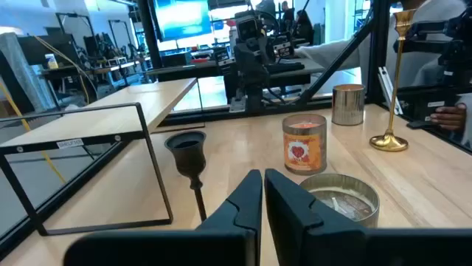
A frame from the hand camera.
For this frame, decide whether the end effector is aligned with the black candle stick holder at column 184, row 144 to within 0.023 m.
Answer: No.
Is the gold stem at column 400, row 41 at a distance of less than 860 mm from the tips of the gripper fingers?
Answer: Yes.
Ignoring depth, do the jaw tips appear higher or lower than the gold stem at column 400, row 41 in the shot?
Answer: Lower.
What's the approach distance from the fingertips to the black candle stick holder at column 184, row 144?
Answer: 8.3 cm.
